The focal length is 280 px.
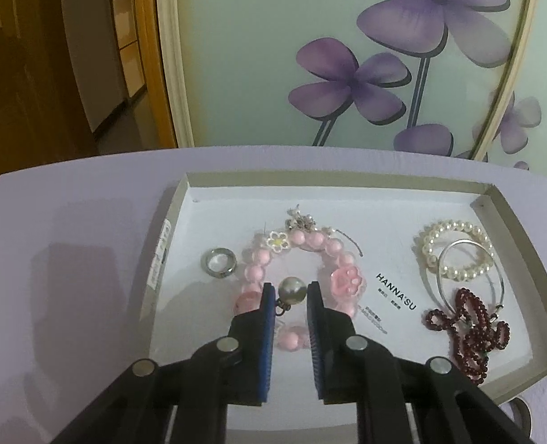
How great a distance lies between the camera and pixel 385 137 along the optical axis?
0.633 m

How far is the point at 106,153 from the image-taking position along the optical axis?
1.676 metres

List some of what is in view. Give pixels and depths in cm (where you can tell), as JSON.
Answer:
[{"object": "flower-printed panel", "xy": [337, 44], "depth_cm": 46.5}, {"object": "grey pearl earring", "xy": [292, 288], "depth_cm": 12.7}, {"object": "silver ring", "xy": [219, 262]}, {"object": "white pearl bracelet", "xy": [456, 252]}, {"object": "pink bead bracelet", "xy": [261, 255]}, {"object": "white tray", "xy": [382, 190], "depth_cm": 22.2}]

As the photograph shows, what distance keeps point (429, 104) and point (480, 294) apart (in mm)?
565

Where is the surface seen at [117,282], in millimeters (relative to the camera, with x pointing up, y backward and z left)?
(-44, -175, 115)

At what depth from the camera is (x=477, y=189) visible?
0.714ft

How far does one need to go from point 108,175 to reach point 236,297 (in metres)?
0.204

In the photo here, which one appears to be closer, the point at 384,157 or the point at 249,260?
the point at 249,260

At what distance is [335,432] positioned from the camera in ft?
0.370

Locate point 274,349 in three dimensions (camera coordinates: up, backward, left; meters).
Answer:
(-0.074, -0.147, 0.000)

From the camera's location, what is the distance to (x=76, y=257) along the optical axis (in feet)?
0.615

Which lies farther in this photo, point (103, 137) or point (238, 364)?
point (103, 137)

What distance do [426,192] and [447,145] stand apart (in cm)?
57.1

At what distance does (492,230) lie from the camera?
0.202 meters

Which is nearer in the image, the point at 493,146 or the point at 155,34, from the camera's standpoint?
the point at 155,34

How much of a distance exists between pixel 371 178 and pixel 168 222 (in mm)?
161

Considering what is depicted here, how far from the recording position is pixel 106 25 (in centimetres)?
142.7

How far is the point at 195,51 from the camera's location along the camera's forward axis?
1.551ft
